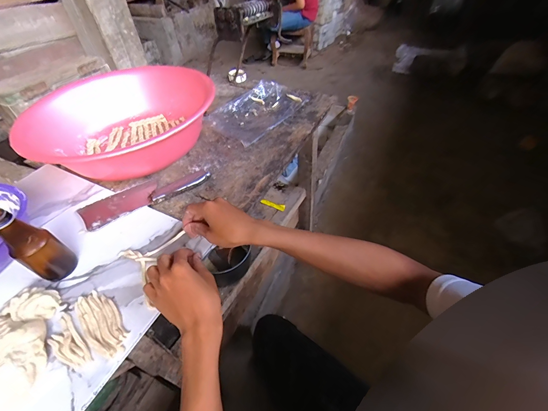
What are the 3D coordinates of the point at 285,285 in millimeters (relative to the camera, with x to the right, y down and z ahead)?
(53, 368, 1230)

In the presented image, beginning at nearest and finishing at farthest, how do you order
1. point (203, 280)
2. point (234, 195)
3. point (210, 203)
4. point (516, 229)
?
1. point (203, 280)
2. point (210, 203)
3. point (234, 195)
4. point (516, 229)

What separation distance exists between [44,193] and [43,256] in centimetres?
23.5

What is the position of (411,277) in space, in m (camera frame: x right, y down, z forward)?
(0.185, 0.097, 0.361)

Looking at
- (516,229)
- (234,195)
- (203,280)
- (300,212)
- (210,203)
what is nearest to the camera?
(203,280)

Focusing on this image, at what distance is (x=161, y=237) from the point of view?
471mm

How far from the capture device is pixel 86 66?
0.93 meters

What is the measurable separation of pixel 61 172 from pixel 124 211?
24.6 cm

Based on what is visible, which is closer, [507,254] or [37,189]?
[37,189]

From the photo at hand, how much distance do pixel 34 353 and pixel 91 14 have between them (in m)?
1.84

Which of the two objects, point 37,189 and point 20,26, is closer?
point 37,189

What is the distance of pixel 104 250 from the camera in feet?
1.49

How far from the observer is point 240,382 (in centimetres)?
106.9

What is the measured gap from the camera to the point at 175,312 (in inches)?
13.23

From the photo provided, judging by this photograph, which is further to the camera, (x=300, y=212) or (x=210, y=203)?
(x=300, y=212)

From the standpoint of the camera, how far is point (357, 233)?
1.68 metres

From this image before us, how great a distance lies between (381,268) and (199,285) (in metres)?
0.25

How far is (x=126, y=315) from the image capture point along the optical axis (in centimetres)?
37.8

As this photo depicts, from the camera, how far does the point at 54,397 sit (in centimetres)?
31.5

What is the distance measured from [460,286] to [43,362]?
20.18 inches

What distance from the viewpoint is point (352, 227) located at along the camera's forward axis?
5.507 feet

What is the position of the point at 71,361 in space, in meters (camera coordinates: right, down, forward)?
(-0.255, 0.195, 0.338)

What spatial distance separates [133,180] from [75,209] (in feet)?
0.39
